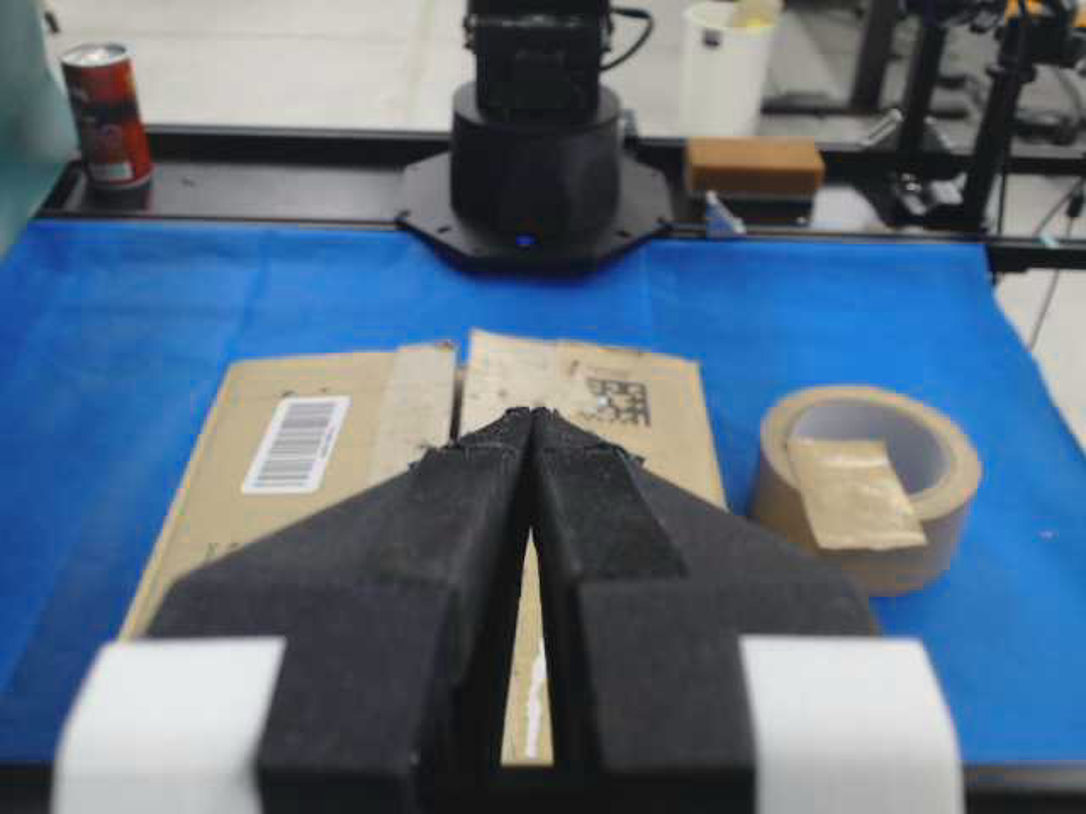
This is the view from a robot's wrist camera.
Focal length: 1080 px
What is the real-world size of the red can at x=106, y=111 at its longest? Roughly 12.0 centimetres
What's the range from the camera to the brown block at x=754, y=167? Roughly 90.6 centimetres
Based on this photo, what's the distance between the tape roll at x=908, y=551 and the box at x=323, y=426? Roughly 27.0 centimetres
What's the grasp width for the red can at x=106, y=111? Roughly 4.9 centimetres
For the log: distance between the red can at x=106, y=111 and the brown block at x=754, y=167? Roughly 53.9 centimetres
